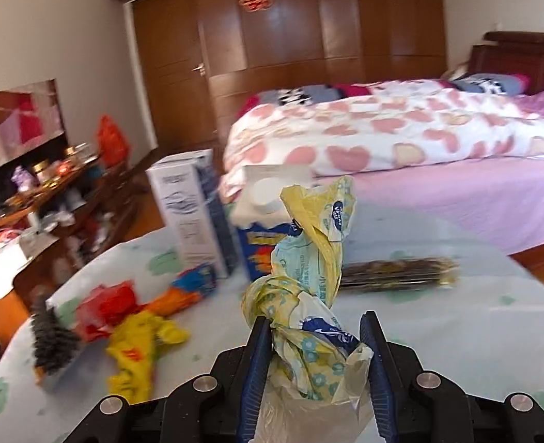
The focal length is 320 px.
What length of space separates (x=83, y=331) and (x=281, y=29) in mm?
3340

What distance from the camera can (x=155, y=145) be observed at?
12.950ft

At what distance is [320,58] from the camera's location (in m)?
3.006

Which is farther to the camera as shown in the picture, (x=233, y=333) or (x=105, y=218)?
(x=105, y=218)

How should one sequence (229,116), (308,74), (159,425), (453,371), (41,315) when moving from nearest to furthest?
(159,425)
(453,371)
(41,315)
(308,74)
(229,116)

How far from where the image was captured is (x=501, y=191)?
813 millimetres

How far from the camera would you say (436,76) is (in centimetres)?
312.0

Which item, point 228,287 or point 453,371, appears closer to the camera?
point 453,371

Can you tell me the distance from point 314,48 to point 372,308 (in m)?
3.309

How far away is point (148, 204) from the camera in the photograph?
7.677 ft

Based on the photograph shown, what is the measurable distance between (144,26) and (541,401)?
173.55 inches

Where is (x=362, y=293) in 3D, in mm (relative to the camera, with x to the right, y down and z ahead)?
(79, 63, 269)

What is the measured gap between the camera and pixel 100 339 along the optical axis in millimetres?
275

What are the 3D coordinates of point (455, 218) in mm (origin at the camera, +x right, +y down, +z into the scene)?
(548, -16, 849)

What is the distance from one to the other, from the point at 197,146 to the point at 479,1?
11.923 feet

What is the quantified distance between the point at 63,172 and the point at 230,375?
171.7 centimetres

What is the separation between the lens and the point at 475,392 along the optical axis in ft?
0.506

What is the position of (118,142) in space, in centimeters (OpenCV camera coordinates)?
(-104.2, -53.8, 192.6)

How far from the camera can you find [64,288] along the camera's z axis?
357 millimetres

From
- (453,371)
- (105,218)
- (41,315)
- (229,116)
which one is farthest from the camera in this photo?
(229,116)

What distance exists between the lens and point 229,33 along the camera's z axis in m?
2.871

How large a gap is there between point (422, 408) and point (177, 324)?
257 mm

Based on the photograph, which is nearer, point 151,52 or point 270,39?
point 270,39
